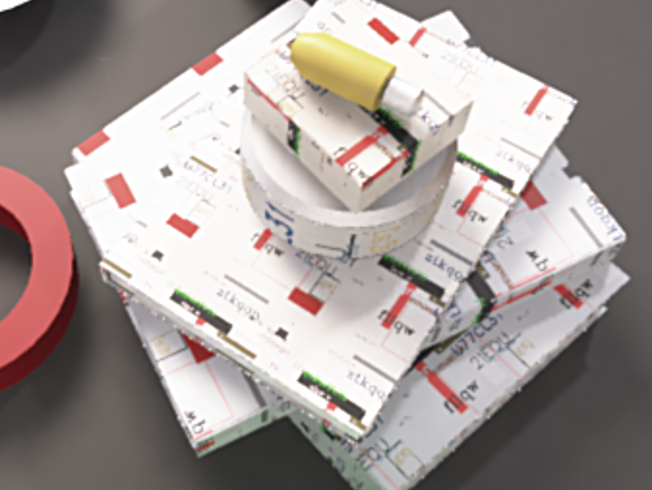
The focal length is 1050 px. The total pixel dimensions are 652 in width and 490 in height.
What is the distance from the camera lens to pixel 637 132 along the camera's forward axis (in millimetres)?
546

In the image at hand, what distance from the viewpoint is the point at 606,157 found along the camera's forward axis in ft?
1.76

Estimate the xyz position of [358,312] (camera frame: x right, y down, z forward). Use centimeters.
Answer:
(1.2, 2.6, 41.3)

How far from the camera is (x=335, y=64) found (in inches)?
14.78

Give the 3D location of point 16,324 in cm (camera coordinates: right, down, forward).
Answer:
(-13.5, 3.5, 44.8)

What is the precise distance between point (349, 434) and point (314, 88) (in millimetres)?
131

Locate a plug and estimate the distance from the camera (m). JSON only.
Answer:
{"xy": [355, 74], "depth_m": 0.374}

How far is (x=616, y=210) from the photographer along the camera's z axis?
0.52 meters

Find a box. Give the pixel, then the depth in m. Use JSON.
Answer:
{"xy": [353, 130], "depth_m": 0.383}

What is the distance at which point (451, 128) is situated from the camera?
0.40 metres

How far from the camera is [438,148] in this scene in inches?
15.87

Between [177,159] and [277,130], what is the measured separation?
0.245 ft

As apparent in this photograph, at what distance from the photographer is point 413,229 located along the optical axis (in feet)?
1.36

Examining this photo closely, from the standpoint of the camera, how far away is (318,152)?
38.4 cm
